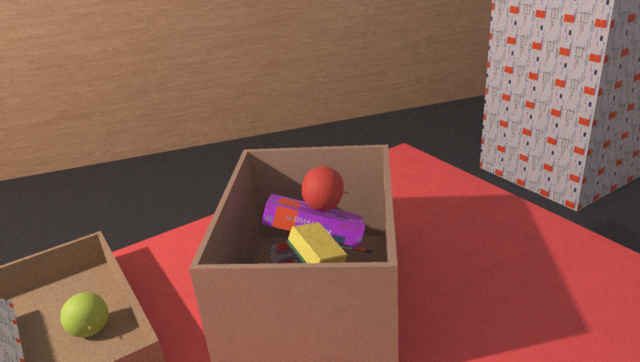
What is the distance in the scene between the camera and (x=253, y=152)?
112.6 centimetres

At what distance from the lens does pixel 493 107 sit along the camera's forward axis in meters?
2.74

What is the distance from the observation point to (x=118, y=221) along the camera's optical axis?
2.76 meters

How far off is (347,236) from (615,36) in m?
1.77

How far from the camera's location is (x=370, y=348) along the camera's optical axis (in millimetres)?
836

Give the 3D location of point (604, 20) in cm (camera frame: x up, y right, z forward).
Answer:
(62.7, 111.4, 212.1)

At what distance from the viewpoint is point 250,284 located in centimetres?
79.2

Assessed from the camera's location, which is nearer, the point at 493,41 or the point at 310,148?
the point at 310,148

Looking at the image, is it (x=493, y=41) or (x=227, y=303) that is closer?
(x=227, y=303)

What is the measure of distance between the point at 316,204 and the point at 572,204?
194.5cm

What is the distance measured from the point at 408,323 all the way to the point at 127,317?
0.53m

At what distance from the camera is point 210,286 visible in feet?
2.62

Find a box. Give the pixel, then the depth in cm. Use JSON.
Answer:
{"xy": [304, 214], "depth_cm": 97.5}

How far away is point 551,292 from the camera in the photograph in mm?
1005

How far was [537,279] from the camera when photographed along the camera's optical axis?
1.04 metres

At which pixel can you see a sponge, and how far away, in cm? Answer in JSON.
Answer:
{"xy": [315, 244], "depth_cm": 87.5}

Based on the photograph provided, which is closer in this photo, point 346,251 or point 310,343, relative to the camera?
point 310,343

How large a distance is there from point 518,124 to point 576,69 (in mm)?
420

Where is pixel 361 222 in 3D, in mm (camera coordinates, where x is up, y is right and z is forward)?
(-78, 76, 1005)
